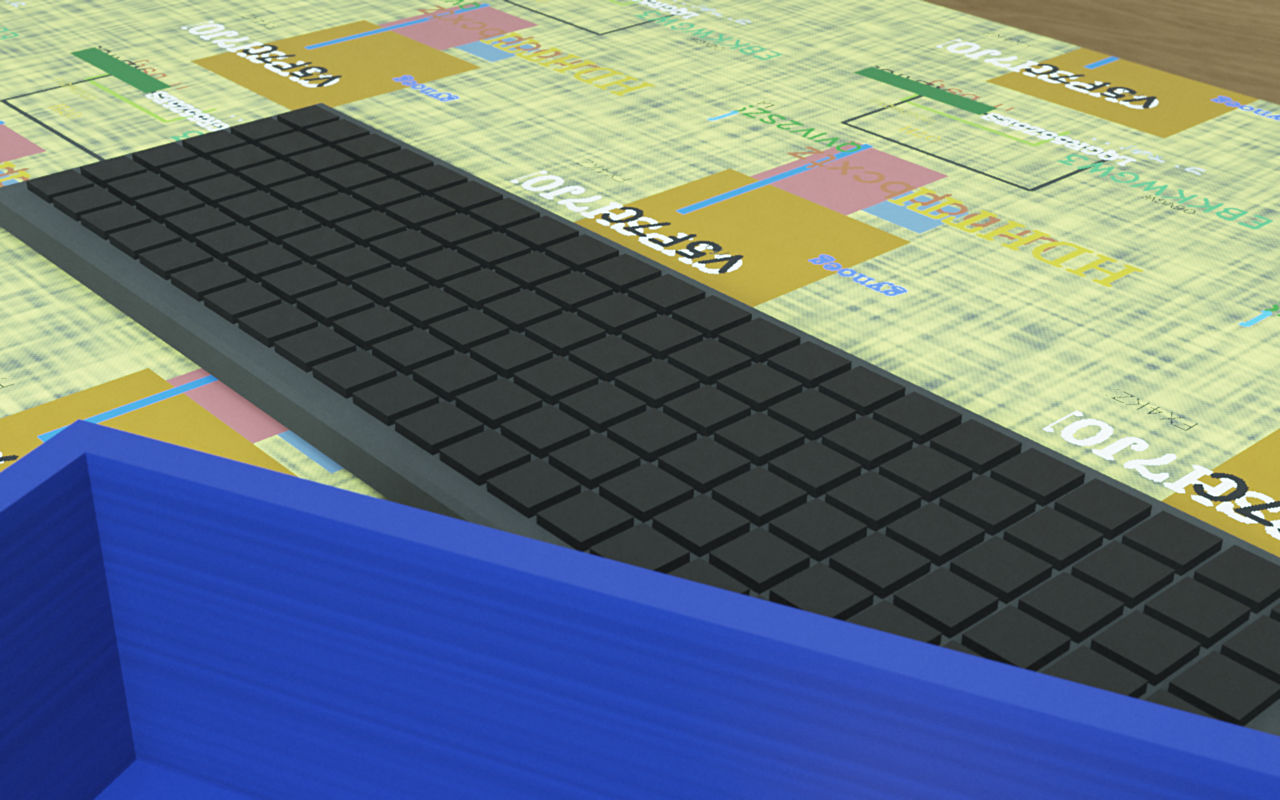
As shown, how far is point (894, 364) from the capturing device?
52.0 centimetres

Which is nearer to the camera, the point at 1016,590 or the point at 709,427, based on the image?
the point at 1016,590

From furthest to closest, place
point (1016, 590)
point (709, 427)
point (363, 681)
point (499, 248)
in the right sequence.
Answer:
1. point (499, 248)
2. point (709, 427)
3. point (1016, 590)
4. point (363, 681)

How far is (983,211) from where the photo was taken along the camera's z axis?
2.027 ft

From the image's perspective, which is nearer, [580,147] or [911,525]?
[911,525]

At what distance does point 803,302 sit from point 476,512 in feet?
0.551

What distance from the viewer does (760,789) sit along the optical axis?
11.64 inches

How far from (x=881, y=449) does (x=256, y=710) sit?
0.572 feet

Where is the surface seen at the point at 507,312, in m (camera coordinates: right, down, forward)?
(-0.037, -0.025, 0.509)

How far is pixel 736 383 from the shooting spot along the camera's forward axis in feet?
1.554

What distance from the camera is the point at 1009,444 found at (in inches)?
17.61

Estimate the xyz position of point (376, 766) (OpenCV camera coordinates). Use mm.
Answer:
(-49, 68, 333)

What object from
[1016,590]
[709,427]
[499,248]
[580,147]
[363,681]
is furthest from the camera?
[580,147]

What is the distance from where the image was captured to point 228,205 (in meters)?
0.574

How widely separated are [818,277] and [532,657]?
0.289 metres

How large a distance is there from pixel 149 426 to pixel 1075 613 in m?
0.249

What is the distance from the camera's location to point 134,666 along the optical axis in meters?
0.350

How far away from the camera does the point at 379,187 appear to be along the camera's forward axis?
0.588 m

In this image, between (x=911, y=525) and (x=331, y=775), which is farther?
(x=911, y=525)

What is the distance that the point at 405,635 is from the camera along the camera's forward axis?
0.314 meters

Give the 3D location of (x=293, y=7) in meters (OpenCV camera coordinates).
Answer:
(-0.157, -0.177, 0.816)

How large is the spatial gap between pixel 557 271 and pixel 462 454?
0.107 meters

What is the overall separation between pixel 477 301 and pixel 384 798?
206mm
